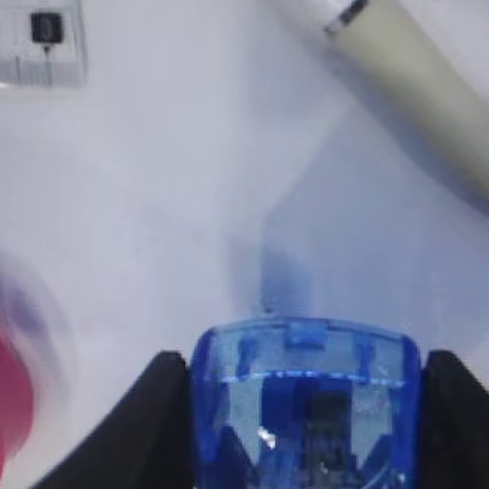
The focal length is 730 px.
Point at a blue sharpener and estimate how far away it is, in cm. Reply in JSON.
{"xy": [304, 449], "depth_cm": 10.7}
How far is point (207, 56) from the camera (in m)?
0.127
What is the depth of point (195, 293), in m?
0.144
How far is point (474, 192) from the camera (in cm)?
12.8
